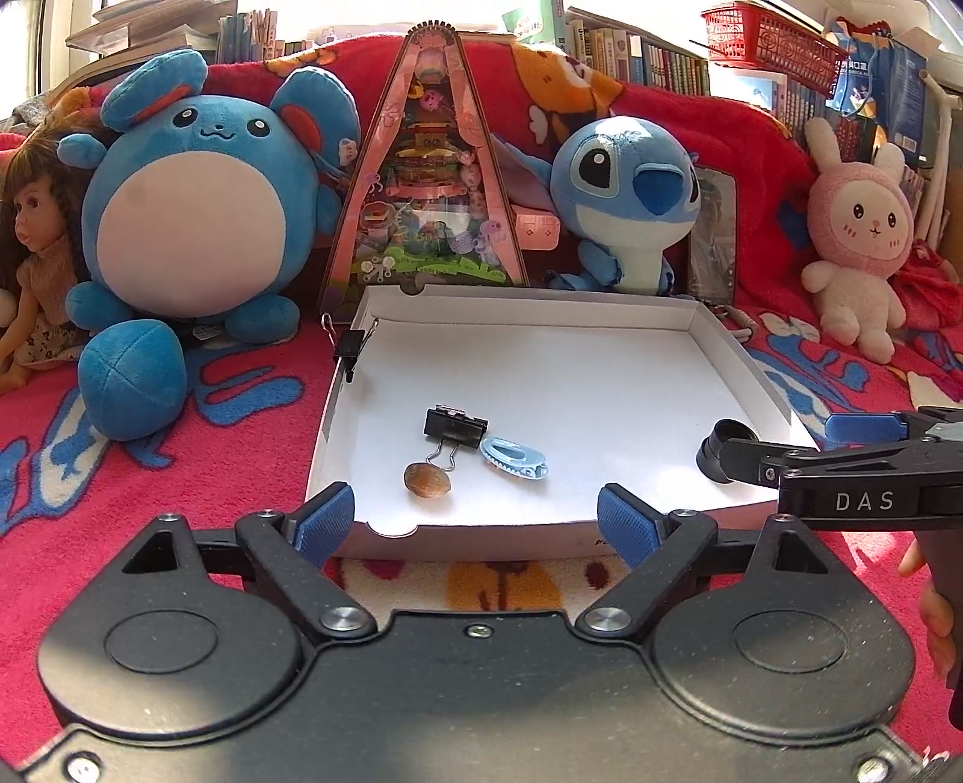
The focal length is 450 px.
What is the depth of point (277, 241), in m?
0.291
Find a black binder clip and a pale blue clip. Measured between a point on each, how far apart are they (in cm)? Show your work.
Black binder clip: pixel (455, 425), depth: about 25.1 cm
Pale blue clip: pixel (515, 461), depth: about 23.5 cm
Difference in the image plane: about 3.7 cm
Depth difference = 25.1 - 23.5 = 1.6 cm
Distance = sqrt(difference in the image plane^2 + depth difference^2) = sqrt(3.7^2 + 1.6^2) = 4.0 cm
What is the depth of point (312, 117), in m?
0.284
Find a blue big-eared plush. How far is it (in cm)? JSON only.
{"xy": [626, 199], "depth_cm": 32.6}
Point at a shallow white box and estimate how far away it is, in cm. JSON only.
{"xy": [530, 296], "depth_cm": 36.1}
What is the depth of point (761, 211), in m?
0.446
